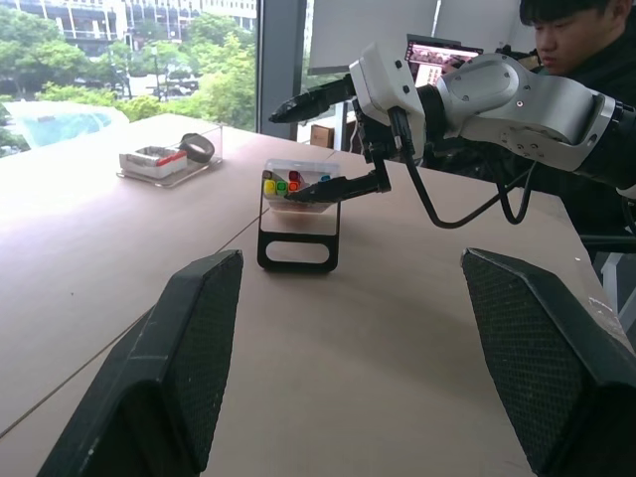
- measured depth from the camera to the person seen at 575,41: 842 mm
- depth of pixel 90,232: 391 mm
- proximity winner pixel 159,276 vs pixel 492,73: Pixel 492,73
